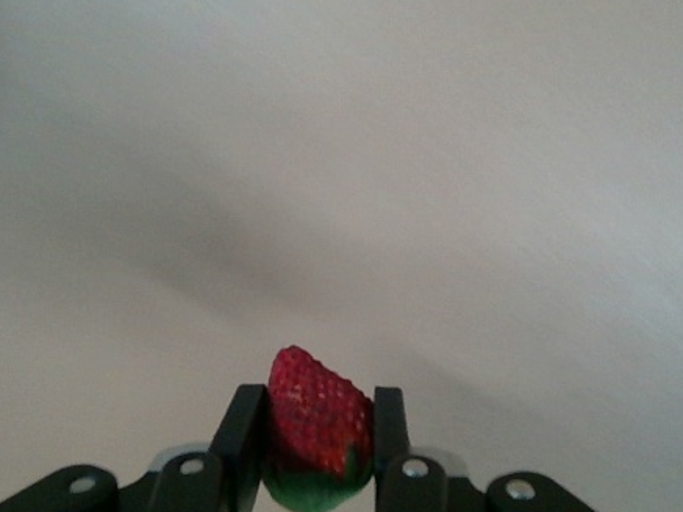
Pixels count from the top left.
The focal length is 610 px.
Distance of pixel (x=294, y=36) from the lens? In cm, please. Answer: Approx. 21.8 centimeters
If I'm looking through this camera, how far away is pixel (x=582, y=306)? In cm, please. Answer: Approx. 22.9 centimeters
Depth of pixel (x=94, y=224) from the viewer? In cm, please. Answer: Approx. 23.8 centimeters
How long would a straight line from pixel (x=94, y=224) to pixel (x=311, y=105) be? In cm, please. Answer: Approx. 9.7 centimeters
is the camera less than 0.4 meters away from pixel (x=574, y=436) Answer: Yes
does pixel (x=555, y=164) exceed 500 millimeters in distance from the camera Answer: No
